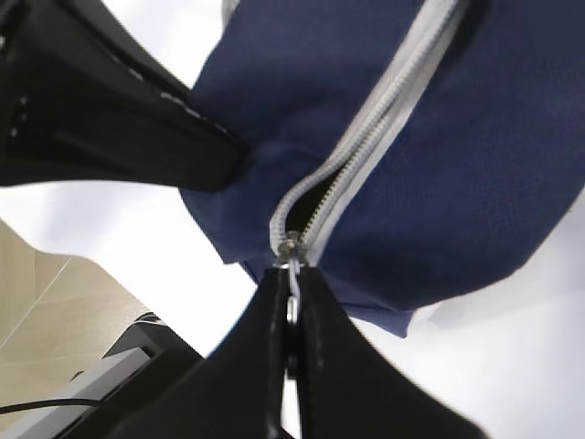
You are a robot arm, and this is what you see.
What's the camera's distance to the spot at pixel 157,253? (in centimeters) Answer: 36.5
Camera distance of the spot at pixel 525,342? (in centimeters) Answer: 32.5
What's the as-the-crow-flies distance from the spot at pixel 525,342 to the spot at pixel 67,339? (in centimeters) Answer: 110.0
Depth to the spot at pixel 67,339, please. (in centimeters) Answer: 111.6
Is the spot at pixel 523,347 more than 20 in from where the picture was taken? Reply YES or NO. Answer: NO
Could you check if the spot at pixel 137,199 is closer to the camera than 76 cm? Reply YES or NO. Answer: YES
